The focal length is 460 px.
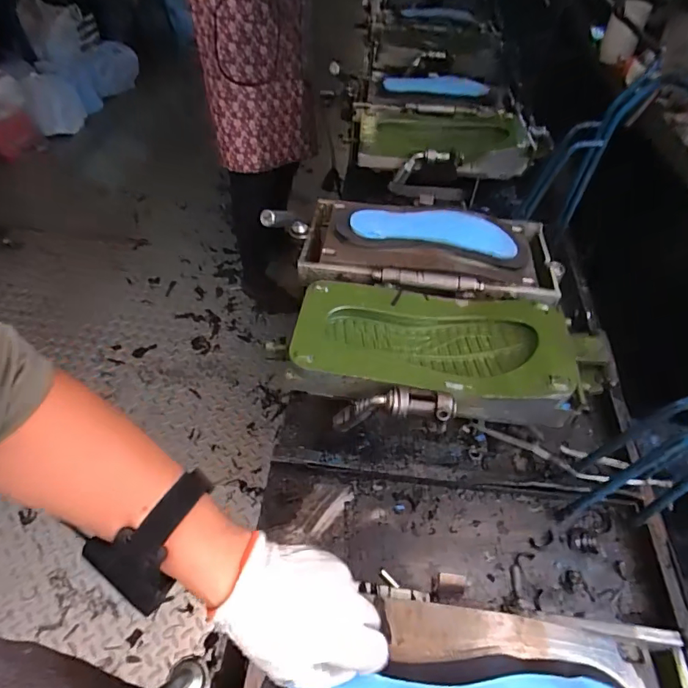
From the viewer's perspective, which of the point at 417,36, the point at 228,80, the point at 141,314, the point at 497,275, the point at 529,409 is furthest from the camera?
the point at 141,314

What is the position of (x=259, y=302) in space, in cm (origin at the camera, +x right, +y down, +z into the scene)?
(-32.8, -16.2, 179.2)

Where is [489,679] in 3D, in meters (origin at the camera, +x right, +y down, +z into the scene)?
(0.108, 0.250, 0.344)

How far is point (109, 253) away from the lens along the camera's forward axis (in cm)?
190.6

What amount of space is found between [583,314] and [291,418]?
558mm

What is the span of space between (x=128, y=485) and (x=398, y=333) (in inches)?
16.14

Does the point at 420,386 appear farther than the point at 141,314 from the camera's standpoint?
No

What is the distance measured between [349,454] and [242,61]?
1.056 metres

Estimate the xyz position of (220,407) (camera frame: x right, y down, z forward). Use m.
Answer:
(-0.398, 0.204, 1.493)

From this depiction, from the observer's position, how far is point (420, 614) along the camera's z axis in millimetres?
394

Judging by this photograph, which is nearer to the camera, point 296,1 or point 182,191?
point 296,1

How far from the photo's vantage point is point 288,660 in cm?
31.4

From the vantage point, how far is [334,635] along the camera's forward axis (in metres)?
0.327

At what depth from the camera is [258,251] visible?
187.7cm

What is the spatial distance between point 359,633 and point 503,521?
335 millimetres

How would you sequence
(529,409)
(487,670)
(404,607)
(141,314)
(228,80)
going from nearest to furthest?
(487,670), (404,607), (529,409), (228,80), (141,314)

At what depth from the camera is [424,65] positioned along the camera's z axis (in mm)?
1249

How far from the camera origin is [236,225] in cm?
197.4

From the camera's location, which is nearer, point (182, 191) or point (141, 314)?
point (141, 314)

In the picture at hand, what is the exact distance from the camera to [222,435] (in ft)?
4.649

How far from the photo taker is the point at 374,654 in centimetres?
33.6

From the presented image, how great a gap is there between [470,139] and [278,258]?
1.003 metres

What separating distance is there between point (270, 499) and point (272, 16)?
3.701ft
